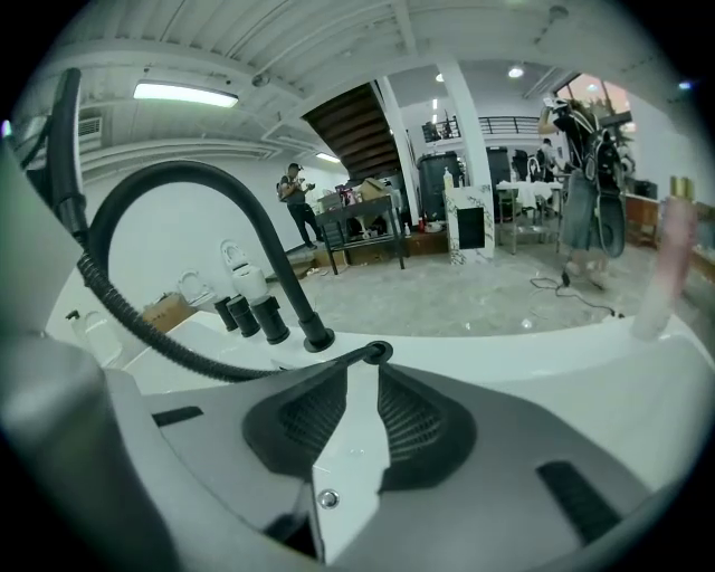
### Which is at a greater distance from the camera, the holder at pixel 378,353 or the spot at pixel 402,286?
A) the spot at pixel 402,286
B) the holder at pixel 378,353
A

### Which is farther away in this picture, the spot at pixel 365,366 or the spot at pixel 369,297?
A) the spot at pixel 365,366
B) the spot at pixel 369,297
B

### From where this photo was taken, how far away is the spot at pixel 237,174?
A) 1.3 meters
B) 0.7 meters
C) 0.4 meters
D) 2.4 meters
D

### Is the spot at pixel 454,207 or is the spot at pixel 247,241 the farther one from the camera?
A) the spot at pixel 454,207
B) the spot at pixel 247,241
B

